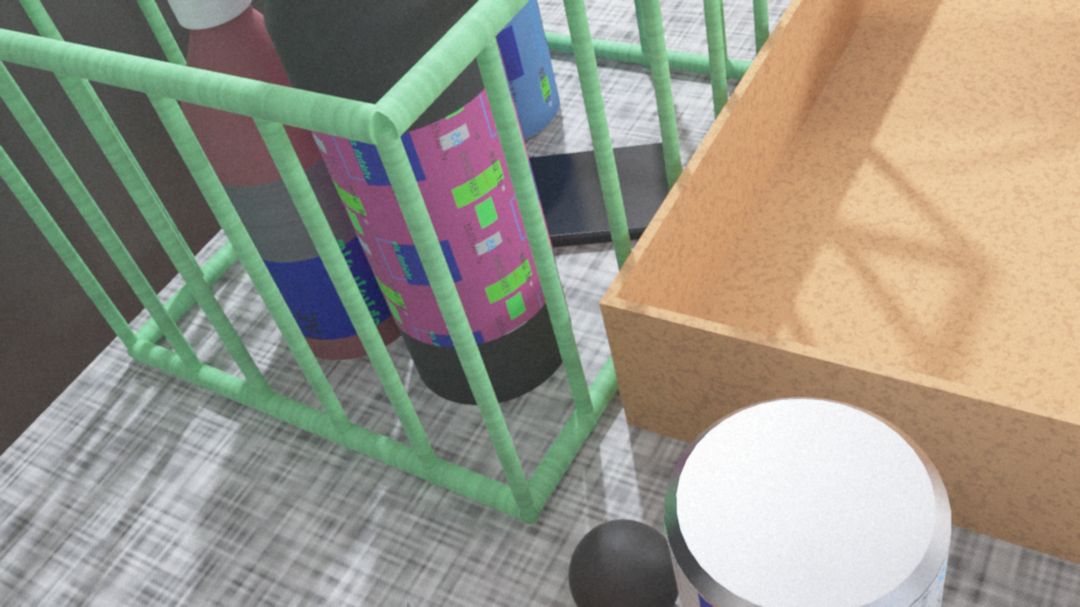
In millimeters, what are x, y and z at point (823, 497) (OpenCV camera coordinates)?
(74, 51, 274)

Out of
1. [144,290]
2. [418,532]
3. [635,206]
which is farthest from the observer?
[635,206]

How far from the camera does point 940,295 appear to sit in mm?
451

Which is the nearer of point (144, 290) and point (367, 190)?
point (367, 190)

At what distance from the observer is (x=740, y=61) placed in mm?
584

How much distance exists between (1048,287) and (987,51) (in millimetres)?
177

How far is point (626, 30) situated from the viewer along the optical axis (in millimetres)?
652

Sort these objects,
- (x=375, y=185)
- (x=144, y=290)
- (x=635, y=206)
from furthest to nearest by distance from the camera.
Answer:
(x=635, y=206) > (x=144, y=290) > (x=375, y=185)

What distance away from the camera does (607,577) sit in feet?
1.153

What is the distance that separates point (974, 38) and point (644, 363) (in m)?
0.310

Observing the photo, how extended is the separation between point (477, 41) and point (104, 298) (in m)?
0.286

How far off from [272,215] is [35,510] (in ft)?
0.594

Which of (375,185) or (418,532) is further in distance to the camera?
(418,532)

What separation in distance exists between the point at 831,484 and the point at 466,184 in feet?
0.568

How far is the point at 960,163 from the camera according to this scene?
50.5 cm

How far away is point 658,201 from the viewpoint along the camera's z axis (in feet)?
1.713

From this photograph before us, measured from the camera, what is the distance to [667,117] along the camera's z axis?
43.0 centimetres

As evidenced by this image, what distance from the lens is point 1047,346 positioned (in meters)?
0.422

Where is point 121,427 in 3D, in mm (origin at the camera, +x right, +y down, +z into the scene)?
(-201, 59, 500)

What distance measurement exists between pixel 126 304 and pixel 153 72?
370 millimetres

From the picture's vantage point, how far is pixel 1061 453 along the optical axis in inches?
12.80

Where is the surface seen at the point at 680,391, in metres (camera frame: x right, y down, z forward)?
(0.054, 0.034, 0.404)

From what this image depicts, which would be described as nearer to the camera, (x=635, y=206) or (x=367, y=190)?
(x=367, y=190)
